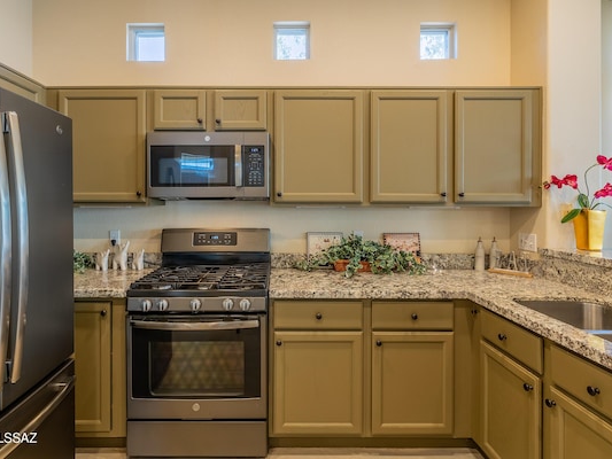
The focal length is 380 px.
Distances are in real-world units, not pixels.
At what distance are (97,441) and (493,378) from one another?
2.20 m

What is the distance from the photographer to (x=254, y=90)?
2.41 meters

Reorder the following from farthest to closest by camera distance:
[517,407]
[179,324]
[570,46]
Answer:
[570,46], [179,324], [517,407]

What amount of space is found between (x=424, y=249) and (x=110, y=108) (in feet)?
7.70

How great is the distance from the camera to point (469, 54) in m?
2.75

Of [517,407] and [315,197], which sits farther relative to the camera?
[315,197]

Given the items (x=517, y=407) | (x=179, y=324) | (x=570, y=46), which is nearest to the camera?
(x=517, y=407)

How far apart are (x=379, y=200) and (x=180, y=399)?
165cm

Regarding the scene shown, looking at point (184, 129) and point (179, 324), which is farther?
point (184, 129)

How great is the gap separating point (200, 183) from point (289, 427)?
60.3 inches

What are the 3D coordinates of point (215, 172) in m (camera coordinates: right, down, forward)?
(-0.57, -0.36, 2.37)

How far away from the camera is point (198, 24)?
2745 millimetres

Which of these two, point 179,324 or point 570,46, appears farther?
point 570,46

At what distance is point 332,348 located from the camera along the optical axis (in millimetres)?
2088

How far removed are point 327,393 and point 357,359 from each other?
0.25 m

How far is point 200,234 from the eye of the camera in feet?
8.80

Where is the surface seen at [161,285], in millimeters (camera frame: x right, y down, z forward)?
(-793, 305, 2069)

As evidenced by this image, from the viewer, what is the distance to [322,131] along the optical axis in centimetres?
242

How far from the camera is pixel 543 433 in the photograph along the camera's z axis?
1502 mm

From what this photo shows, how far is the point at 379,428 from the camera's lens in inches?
82.7

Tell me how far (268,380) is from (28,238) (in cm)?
136

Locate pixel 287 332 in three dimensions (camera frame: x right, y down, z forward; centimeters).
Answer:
(-10, 57, 208)

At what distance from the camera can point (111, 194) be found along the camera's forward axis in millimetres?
2429
